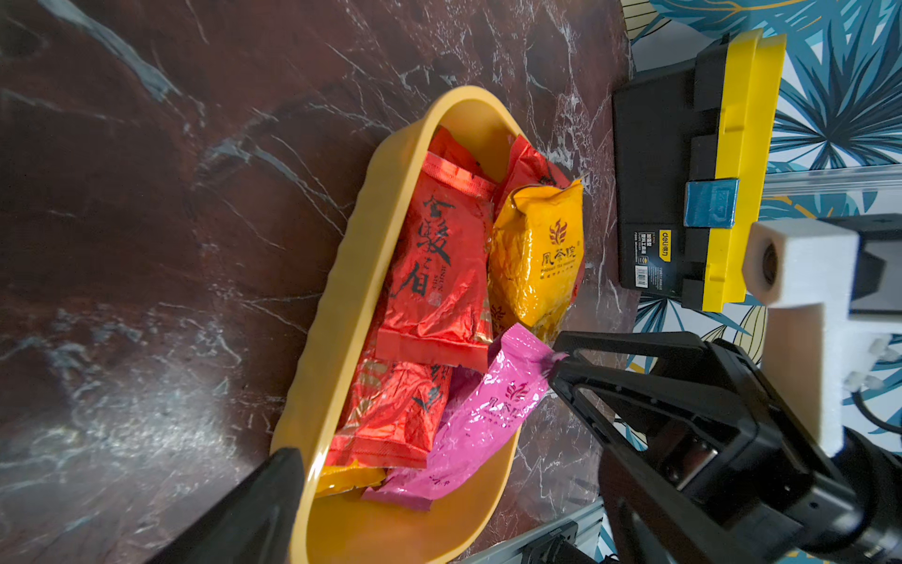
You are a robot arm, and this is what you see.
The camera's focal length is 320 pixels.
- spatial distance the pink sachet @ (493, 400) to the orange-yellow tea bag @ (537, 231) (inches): 3.4
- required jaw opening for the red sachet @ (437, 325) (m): 0.042
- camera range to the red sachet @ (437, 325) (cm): 13.6
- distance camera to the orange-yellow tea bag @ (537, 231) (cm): 15.8
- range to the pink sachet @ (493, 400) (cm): 17.1
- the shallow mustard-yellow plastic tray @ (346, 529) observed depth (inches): 6.9
